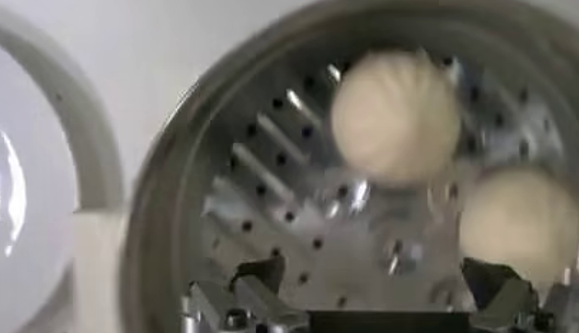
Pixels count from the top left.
Q: the depth at the surface at (19,87) in inches?
A: 16.4
Q: depth of the surface at (423,126)
Answer in inches.
A: 9.4
Q: Please compute the straight-line distance between the surface at (19,87) and the surface at (543,30). Answer in inches.
A: 15.8
Q: The surface at (543,30) is how far from the camera in inches?
A: 8.2
Q: What distance is the surface at (258,82) from the camera at in inches?
A: 11.0
Q: So how far away from us is the surface at (441,133) in this picture in inches?
A: 9.6
Q: The surface at (439,142) is how far from the surface at (258,82) in inches?
A: 4.4
Q: The surface at (439,142) is how far from the camera in inches?
A: 9.6
